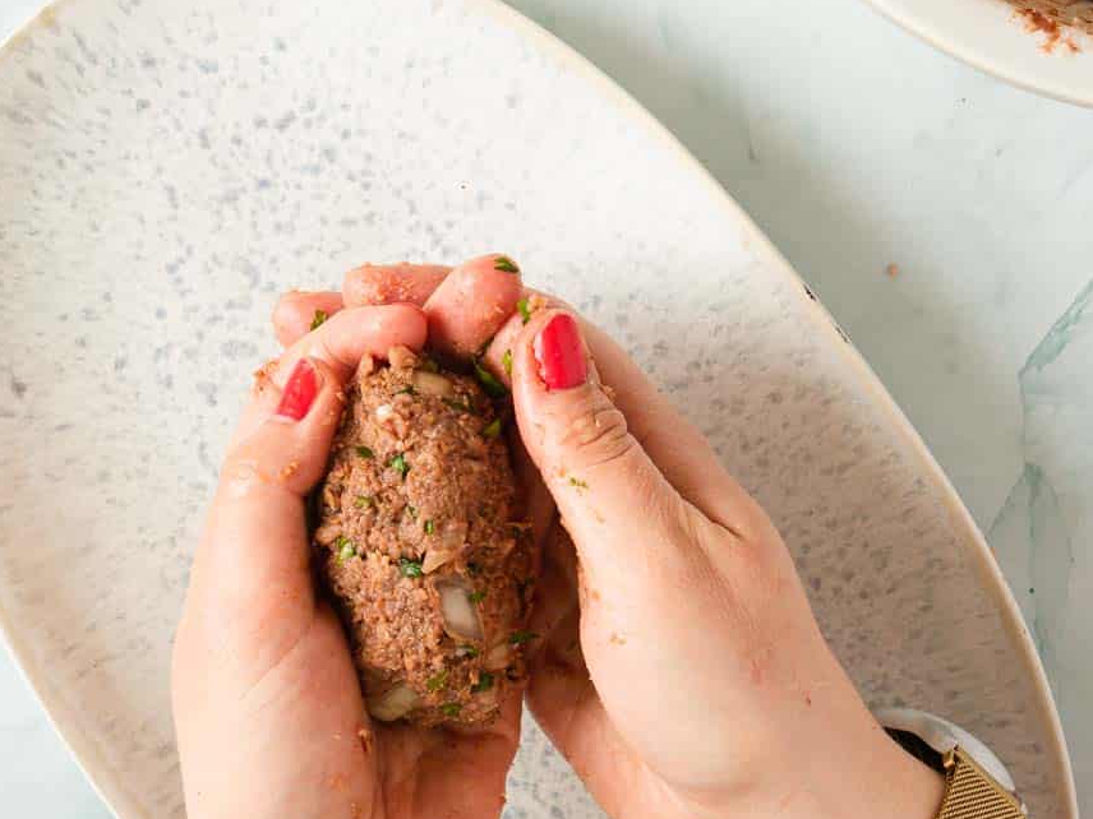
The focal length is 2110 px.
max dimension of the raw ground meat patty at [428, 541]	0.084 metres
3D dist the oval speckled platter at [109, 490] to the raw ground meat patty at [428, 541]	0.134 metres
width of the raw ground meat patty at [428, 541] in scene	0.047 metres
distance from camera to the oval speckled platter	0.551 metres
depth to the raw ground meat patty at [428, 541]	0.455 metres
